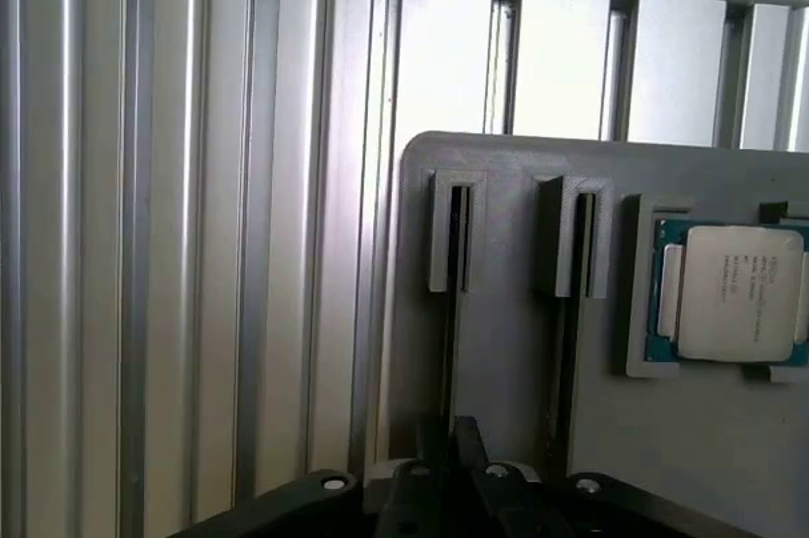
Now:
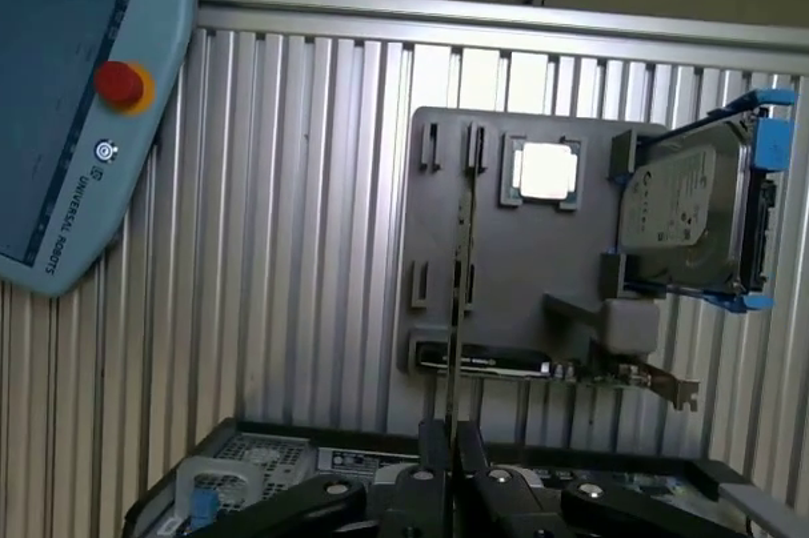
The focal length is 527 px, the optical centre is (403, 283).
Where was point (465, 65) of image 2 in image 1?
[527, 27]
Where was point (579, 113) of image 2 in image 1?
[793, 139]
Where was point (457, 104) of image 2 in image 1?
[509, 121]
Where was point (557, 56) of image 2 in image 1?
[747, 4]
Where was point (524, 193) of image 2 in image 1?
[687, 353]
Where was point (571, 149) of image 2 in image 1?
[802, 238]
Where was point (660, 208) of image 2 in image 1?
out of view
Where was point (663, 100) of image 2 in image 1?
out of view
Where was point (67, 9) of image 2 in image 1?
out of view
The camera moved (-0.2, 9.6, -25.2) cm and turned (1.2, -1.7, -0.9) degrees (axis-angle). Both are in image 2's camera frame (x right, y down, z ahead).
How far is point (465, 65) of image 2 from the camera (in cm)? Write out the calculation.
In image 1: (527, 27)
Lens distortion: small
With the camera's turn undone = (527, 27) rotated by (-1.2, 1.7, 0.9) degrees = (546, 41)
Parallax in x = 546 - 465 = 81 px
Pixels from centre = 546 - 403 = 143 px
Depth = (focal length * move right - pixels from centre * move ahead) / parallax = (527 * (-0.2) - 143 * (-25.2)) / 81 = (-105.4 - (-3603.6)) / 81 = 3498.2 / 81 = 43.2 cm
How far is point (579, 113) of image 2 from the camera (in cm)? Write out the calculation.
In image 1: (793, 139)
Lens distortion: small
With the camera's turn undone = (793, 139) rotated by (-1.2, 1.7, 0.9) degrees = (818, 154)
Parallax in x = 818 - 579 = 239 px
Pixels from centre = 818 - 403 = 415 px
Depth = (focal length * move right - pixels from centre * move ahead) / parallax = (527 * (-0.2) - 415 * (-25.2)) / 239 = (-105.4 - (-10458)) / 239 = 10352.6 / 239 = 43.3 cm
